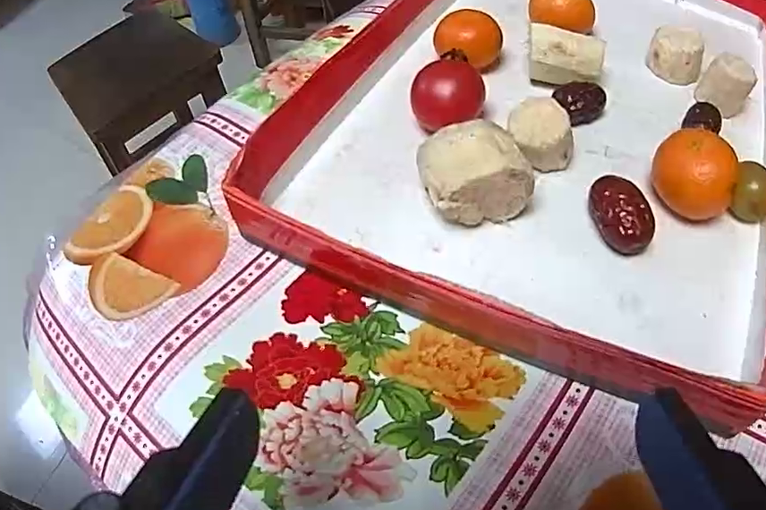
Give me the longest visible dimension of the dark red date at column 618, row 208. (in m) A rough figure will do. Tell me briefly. Physically, the dark red date at column 618, row 208 is about 0.03 meters in length.
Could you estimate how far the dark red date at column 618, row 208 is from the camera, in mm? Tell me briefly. The camera is separated from the dark red date at column 618, row 208 by 192 millimeters.
